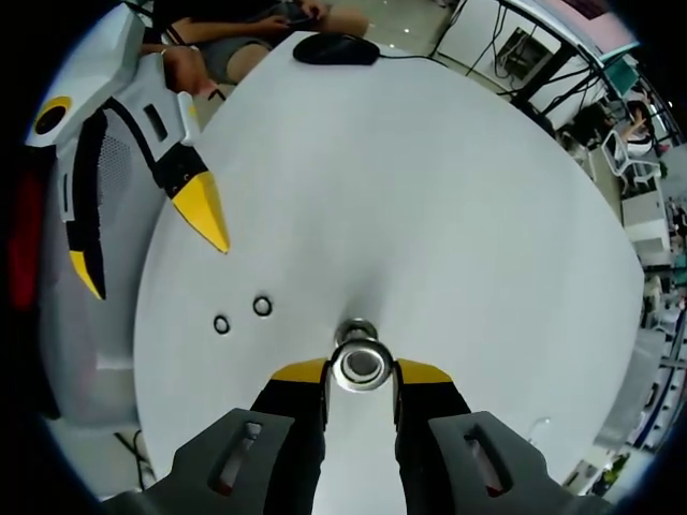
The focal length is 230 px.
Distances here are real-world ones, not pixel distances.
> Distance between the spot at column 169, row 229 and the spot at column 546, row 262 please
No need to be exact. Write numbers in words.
four hundred thirty-three millimetres
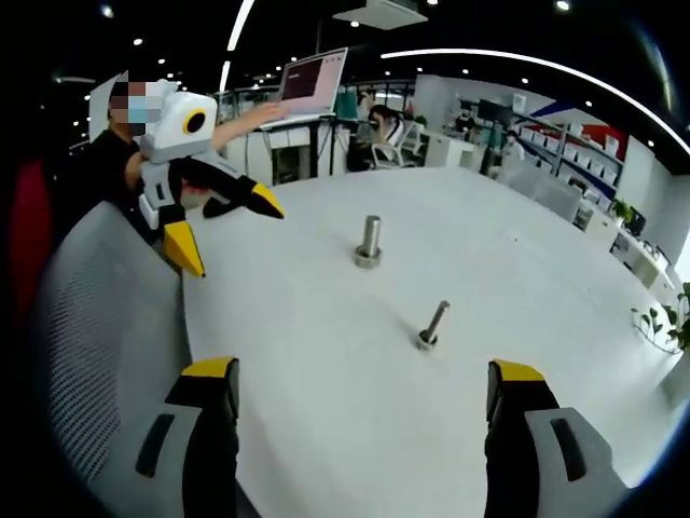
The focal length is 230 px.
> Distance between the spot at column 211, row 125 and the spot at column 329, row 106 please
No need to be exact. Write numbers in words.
five hundred eleven millimetres
